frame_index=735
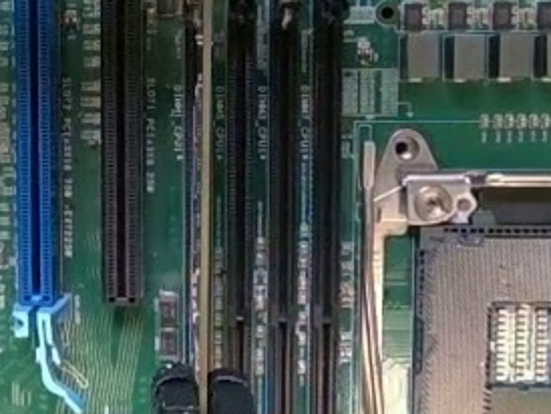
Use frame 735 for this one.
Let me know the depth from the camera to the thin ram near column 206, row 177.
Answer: 18.7 centimetres
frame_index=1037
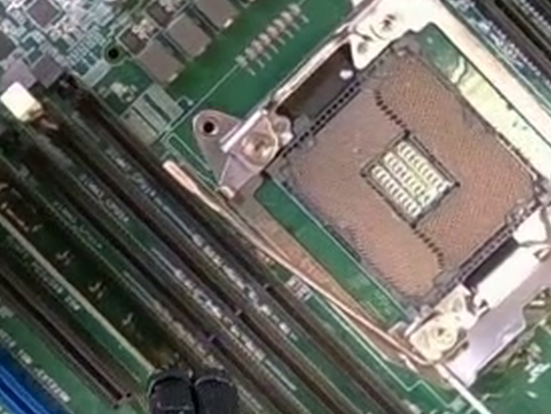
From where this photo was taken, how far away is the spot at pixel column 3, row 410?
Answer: 21.5 centimetres
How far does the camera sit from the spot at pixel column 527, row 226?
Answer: 22.6 centimetres
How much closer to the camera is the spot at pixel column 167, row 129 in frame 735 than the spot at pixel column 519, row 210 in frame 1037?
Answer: 3.3 centimetres
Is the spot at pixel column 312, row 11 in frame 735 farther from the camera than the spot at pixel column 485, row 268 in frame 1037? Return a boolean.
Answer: false
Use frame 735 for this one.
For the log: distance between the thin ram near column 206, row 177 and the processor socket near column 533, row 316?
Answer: 8.5 centimetres
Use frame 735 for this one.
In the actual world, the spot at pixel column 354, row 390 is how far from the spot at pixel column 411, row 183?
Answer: 5.2 centimetres
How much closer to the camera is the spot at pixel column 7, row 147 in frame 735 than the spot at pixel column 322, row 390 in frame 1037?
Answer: 3.2 centimetres
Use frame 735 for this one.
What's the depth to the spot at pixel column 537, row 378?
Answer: 20.4 centimetres
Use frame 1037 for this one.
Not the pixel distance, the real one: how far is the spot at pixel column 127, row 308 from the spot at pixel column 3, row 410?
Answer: 4.8 centimetres
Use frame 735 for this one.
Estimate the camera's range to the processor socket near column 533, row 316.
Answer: 20.3 centimetres
